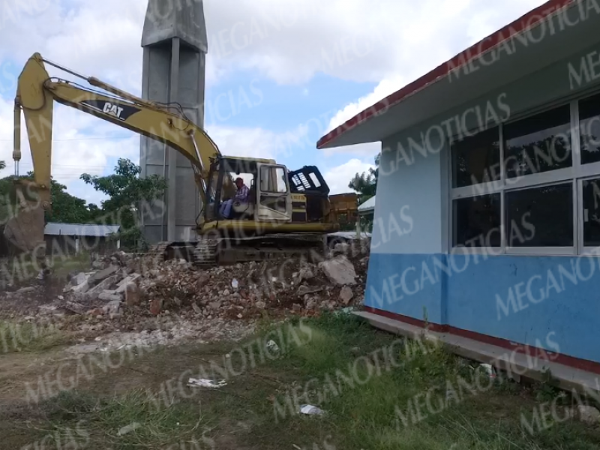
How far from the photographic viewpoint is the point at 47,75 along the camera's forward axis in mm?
11109

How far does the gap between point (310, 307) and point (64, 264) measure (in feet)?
47.4

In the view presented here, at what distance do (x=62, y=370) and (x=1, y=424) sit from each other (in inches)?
70.0

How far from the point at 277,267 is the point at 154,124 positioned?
4578 mm

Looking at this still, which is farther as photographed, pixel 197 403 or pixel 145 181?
pixel 145 181

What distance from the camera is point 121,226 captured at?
2394 centimetres

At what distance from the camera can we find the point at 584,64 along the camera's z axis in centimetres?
448

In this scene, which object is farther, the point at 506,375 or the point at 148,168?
the point at 148,168

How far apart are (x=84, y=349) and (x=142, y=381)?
2.10 m

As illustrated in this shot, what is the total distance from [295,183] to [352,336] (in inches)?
320

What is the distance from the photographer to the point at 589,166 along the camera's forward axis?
14.7ft

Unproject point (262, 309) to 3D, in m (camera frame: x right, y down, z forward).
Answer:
(-0.66, 1.49, 9.34)

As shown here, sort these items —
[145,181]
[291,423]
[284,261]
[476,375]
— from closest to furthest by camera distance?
[291,423]
[476,375]
[284,261]
[145,181]

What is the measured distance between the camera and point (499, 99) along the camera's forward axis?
545 cm

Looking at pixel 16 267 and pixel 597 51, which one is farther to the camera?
pixel 16 267

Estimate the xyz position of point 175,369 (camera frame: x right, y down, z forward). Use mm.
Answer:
(-1367, 1590, 5832)

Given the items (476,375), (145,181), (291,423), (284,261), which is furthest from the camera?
(145,181)

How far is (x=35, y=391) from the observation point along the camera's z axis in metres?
5.07

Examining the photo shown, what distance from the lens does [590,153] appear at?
4.51 metres

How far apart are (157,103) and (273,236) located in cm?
431

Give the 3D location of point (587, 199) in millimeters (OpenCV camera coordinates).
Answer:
(2446, -214, 4504)

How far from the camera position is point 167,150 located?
21.8 m

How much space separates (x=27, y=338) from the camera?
7.42 meters
